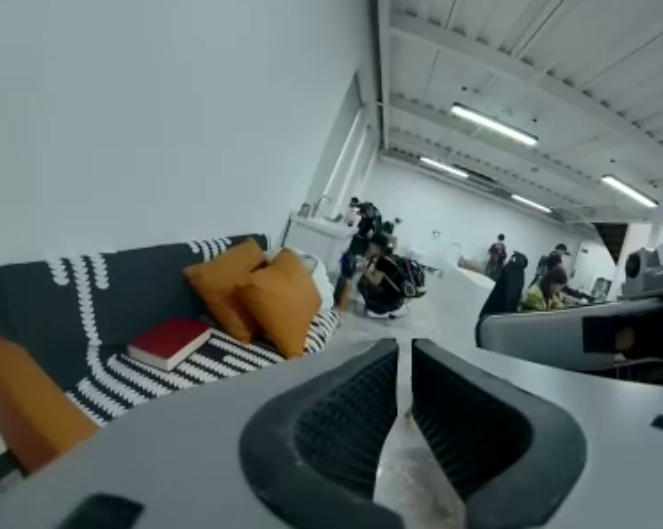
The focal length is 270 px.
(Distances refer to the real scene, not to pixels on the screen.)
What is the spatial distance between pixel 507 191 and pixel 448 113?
205.2cm

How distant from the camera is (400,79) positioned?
2978 millimetres

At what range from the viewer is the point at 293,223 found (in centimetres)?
231.2

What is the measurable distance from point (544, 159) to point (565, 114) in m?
1.437

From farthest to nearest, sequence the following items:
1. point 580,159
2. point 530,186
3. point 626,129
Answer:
point 530,186 → point 580,159 → point 626,129

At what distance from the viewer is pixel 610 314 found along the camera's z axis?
8.8 centimetres

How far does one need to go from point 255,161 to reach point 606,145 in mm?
3916

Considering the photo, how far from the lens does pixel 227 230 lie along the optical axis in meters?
1.454

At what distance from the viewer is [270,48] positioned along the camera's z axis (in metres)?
1.047

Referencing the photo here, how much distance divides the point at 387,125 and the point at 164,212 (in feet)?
14.302

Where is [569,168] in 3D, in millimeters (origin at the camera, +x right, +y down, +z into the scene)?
(3860, -1479, 3081)

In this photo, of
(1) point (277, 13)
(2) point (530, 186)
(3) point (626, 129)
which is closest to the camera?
(1) point (277, 13)

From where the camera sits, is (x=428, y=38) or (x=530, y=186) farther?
(x=530, y=186)

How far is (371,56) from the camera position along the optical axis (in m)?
2.420

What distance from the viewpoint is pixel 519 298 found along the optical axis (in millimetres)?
2283

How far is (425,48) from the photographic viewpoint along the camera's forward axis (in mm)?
2115

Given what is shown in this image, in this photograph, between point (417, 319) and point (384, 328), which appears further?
point (417, 319)

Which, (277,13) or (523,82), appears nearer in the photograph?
(277,13)

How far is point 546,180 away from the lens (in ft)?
12.214

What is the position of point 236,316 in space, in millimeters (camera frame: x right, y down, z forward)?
(-384, 210, 1120)

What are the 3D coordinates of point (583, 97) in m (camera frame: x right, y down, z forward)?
(2.324, -1.540, 1.473)

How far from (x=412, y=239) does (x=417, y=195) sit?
89.9 cm

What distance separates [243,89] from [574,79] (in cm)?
275.0
